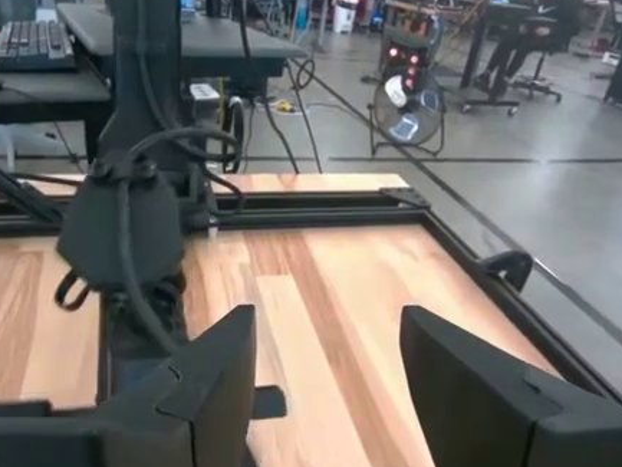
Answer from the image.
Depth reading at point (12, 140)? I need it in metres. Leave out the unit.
2.39

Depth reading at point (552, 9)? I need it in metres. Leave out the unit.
4.65

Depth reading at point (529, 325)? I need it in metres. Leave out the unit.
0.52

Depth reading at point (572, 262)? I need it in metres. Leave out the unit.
2.49

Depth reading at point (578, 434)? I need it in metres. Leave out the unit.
0.05

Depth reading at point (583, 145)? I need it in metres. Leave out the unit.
4.02

